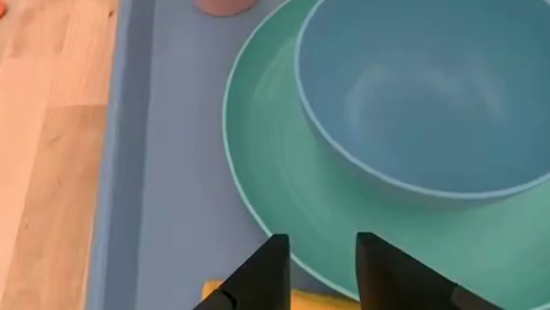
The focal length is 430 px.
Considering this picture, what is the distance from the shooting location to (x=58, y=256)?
260 mm

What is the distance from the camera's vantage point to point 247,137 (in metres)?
0.259

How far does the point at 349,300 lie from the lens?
22.8cm

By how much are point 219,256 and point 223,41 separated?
0.556ft

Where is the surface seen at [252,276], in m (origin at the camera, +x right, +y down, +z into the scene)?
(-0.004, 0.023, 0.079)

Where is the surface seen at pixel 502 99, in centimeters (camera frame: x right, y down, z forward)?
(13.8, -3.4, 25.7)

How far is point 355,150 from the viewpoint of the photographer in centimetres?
26.9

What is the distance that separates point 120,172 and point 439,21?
219 mm

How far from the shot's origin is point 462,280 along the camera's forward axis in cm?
23.4

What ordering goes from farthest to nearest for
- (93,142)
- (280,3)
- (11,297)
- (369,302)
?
(280,3) > (93,142) > (11,297) > (369,302)

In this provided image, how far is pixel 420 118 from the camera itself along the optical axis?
0.283 meters

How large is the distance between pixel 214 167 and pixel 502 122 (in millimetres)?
181

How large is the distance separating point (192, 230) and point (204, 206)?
0.017 metres

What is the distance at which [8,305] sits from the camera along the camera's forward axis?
0.810 ft

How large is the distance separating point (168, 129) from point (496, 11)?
0.717ft

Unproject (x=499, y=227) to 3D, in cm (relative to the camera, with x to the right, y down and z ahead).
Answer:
(13.4, 4.4, 25.0)

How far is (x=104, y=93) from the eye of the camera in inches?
12.53

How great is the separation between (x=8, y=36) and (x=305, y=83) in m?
0.271

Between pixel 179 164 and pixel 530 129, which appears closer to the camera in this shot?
pixel 530 129

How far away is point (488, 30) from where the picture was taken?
9.96 inches

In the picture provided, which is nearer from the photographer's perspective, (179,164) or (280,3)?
(179,164)

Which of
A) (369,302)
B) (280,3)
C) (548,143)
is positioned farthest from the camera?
(280,3)
